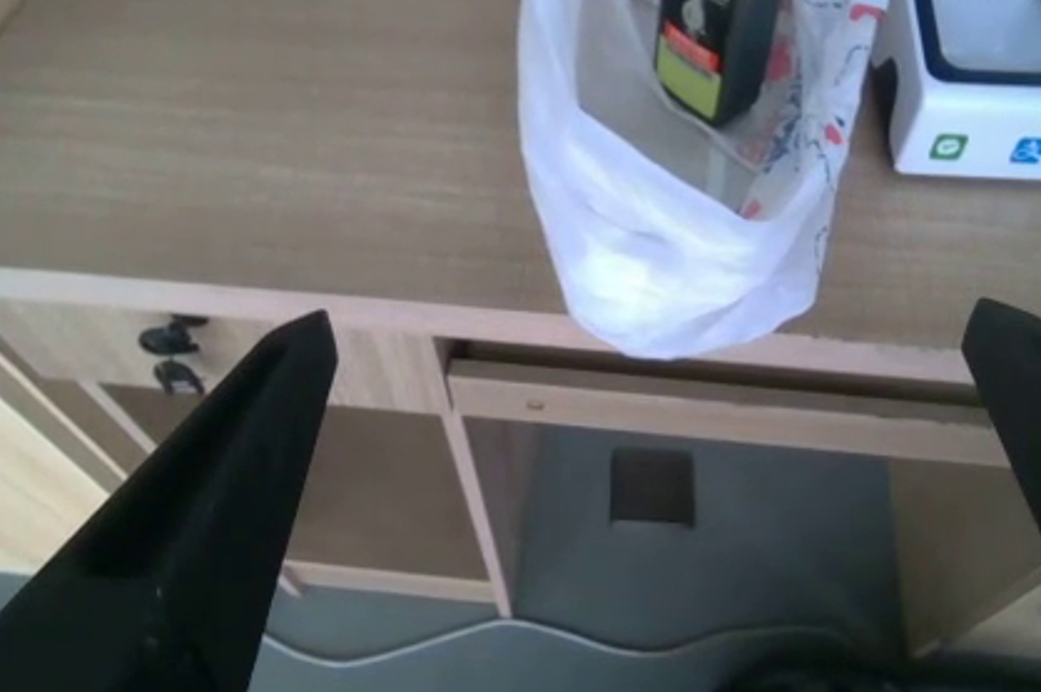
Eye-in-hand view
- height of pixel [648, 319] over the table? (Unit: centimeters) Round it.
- Its height is 5 cm.
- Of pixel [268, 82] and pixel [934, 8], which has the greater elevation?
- Pixel [934, 8] is higher.
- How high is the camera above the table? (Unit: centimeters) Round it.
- The camera is at 34 cm.
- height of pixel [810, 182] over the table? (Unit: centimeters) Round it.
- Its height is 10 cm.
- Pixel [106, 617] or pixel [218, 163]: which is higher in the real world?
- It's pixel [106, 617].
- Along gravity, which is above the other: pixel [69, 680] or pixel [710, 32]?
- Pixel [69, 680] is higher.
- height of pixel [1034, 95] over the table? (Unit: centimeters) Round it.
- Its height is 6 cm.
